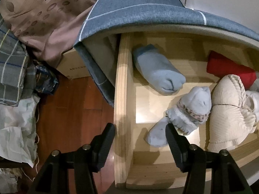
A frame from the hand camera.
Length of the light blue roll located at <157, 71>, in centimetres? 11 centimetres
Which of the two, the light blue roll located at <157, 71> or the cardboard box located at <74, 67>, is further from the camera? the cardboard box
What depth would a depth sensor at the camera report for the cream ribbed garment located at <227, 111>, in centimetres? 14 centimetres
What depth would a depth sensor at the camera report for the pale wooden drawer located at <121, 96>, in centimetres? 14 centimetres
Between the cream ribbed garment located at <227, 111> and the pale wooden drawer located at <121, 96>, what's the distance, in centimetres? 17 centimetres
